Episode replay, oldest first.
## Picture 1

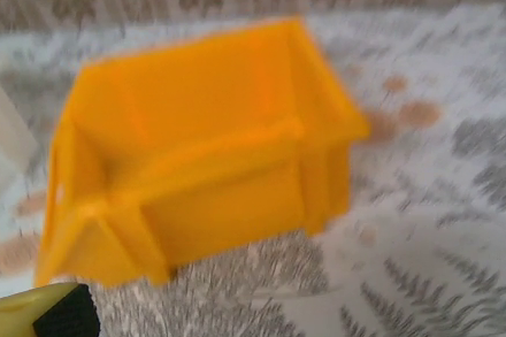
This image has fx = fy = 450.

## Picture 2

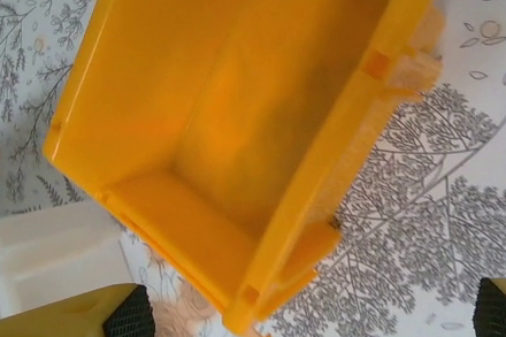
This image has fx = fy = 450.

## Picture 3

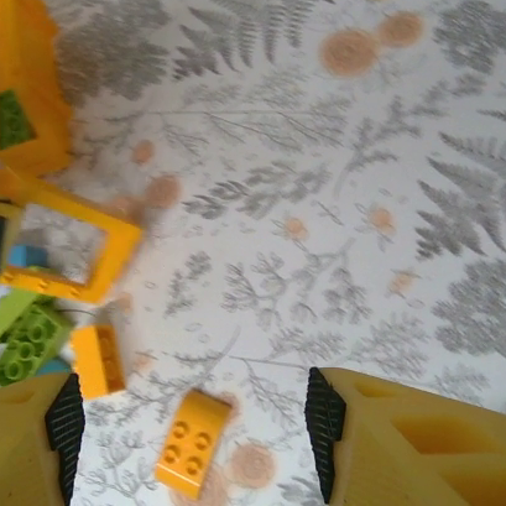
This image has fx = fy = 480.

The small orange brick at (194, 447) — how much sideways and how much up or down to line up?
0.4 cm right and 19.9 cm down

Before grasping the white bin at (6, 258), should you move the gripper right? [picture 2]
no

